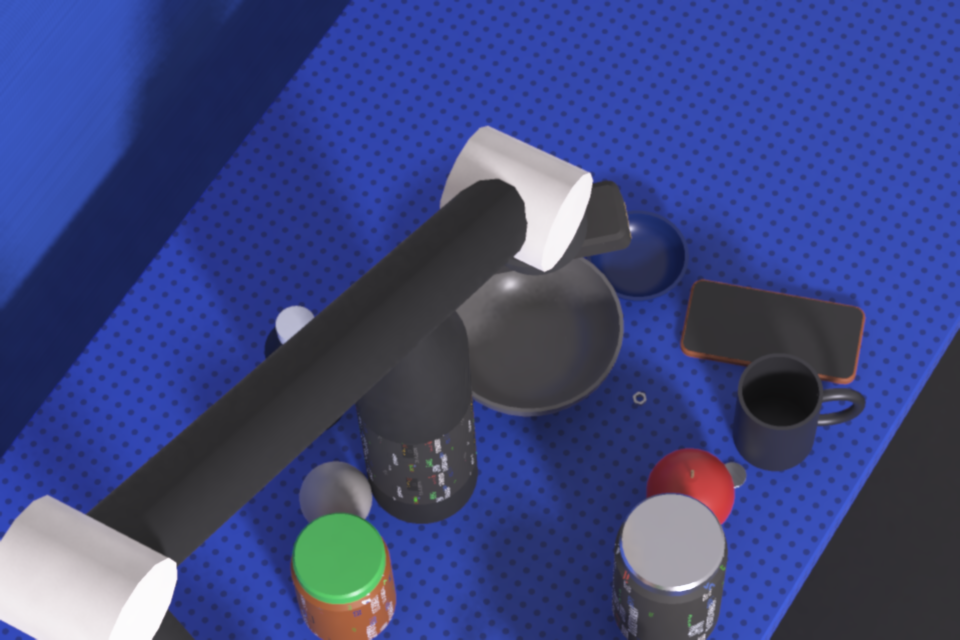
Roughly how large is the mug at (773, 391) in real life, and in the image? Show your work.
Physical size ≈ 7.6 cm
Edges: (751, 364), (813, 439)
Size in the image = √((813 − 751)² + (439 − 364)²) = 97 px
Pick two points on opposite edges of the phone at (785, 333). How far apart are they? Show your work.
Physical size ≈ 14.2 cm
Edges: (686, 316), (859, 347)
Size in the image = √((859 − 686)² + (347 − 316)²) = 176 px
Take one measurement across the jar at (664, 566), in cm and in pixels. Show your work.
Physical size ≈ 8.1 cm
Edges: (614, 564), (725, 569)
Size in the image = √((725 − 614)² + (569 − 564)²) = 111 px
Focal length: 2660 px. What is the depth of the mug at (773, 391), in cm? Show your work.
Depth = focal length × physical size ÷ size in the image = 2660 × 7.6 ÷ 97 = 208.4 cm
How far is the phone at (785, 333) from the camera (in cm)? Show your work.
Depth = focal length × physical size ÷ size in the image = 2660 × 14.2 ÷ 176 = 214.6 cm
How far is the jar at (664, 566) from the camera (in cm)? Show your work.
Depth = focal length × physical size ÷ size in the image = 2660 × 8.1 ÷ 111 = 194.1 cm
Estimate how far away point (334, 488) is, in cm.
205.3
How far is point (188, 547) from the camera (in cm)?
126.6
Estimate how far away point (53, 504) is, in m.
1.234
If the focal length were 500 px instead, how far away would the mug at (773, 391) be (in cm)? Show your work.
Depth = focal length × physical size ÷ size in the image = 500 × 7.6 ÷ 97 = 39.2 cm
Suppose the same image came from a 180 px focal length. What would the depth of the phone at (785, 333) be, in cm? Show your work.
Depth = focal length × physical size ÷ size in the image = 180 × 14.2 ÷ 176 = 14.5 cm
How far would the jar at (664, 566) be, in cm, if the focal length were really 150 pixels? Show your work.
Depth = focal length × physical size ÷ size in the image = 150 × 8.1 ÷ 111 = 10.9 cm
